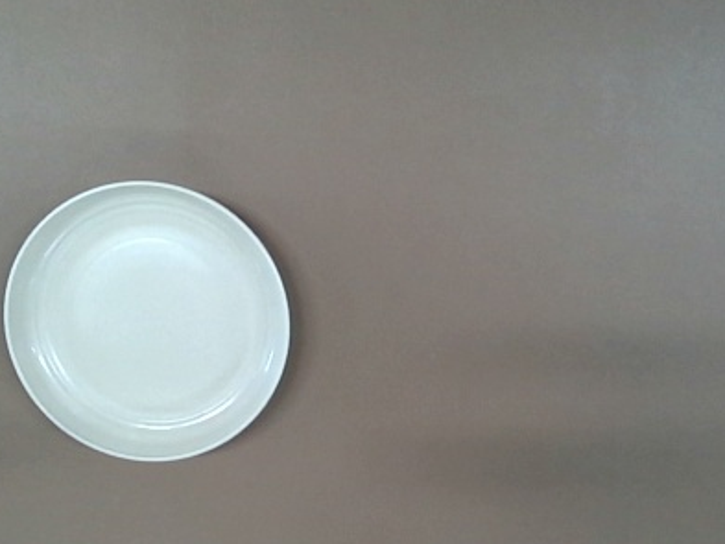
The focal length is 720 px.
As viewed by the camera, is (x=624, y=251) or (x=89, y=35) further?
(x=624, y=251)

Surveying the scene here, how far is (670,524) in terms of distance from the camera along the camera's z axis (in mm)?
548

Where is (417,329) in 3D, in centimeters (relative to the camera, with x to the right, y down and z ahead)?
(3.9, 4.2, 51.9)

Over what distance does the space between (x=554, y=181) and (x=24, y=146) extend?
0.368 meters

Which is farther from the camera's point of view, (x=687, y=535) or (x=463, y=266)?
(x=687, y=535)

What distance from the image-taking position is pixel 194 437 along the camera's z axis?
1.669 feet

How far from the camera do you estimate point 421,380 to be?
52.4cm

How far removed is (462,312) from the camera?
0.520 m

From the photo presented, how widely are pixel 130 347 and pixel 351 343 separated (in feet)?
0.528

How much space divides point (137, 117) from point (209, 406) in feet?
0.689

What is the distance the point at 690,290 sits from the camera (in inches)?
20.72

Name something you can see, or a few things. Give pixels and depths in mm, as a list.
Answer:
- beige plate [148, 321]: 504 mm

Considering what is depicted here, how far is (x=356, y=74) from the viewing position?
0.496 meters

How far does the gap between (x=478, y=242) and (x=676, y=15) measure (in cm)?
19.5

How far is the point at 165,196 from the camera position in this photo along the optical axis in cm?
48.0

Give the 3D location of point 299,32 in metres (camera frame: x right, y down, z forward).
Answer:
(-0.043, -0.159, 0.490)

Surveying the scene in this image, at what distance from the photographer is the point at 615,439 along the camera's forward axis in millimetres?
537
